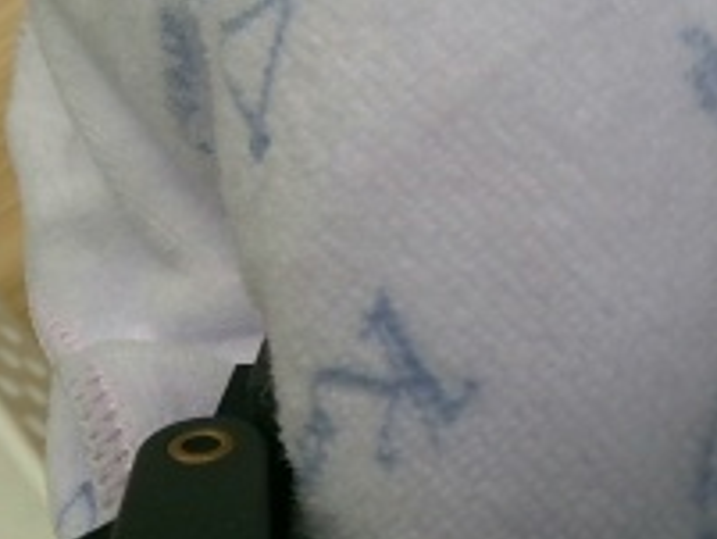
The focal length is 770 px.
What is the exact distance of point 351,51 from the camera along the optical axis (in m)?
0.066

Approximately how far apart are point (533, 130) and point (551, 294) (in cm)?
1.4

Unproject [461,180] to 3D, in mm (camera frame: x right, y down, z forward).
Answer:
(9, -7, 64)

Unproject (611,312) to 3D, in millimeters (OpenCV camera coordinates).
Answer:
(21, 4, 63)

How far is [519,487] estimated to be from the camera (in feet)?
0.211

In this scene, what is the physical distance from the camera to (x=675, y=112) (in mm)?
64

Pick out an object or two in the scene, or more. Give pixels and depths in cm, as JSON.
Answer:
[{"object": "cloth", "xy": [504, 240], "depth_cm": 6.4}]

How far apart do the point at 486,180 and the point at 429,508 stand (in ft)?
0.094

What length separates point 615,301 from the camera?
0.063 meters

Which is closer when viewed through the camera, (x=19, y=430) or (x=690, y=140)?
(x=690, y=140)

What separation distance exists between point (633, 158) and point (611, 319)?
13mm

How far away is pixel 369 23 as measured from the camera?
0.065 metres

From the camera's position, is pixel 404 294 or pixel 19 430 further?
pixel 19 430

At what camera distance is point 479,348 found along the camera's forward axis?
6.4cm

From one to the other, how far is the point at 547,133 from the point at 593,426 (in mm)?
25

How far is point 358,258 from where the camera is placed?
66mm

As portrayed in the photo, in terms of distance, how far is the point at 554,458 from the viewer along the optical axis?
0.210 feet

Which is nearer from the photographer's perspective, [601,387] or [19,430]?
[601,387]
